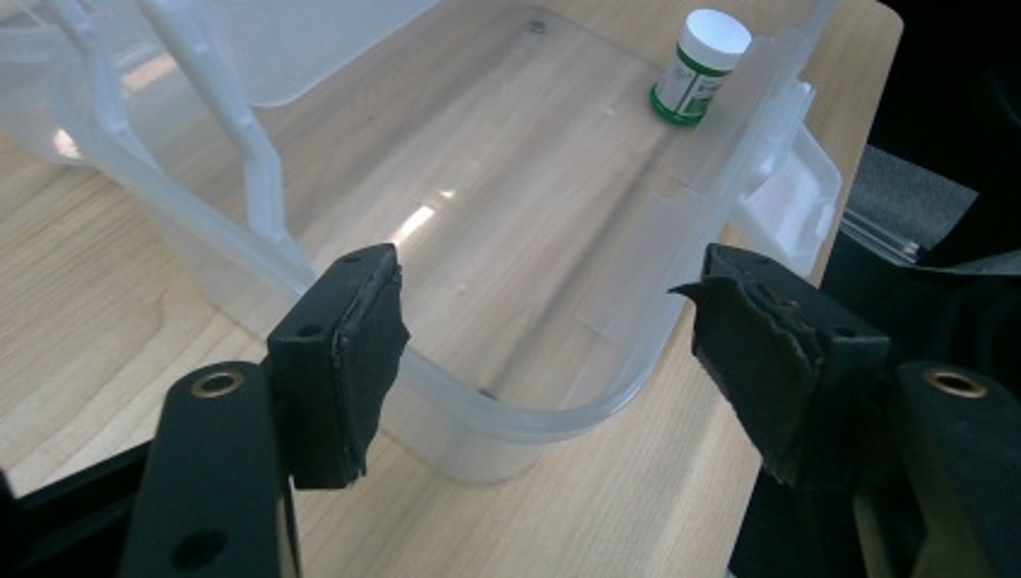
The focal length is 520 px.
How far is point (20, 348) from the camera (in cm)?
20.4
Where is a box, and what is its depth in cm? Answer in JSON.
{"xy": [458, 138], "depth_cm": 29.9}
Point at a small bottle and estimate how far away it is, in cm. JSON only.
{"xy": [713, 39], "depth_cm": 29.3}
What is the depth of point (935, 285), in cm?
37.2
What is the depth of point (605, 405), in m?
0.127
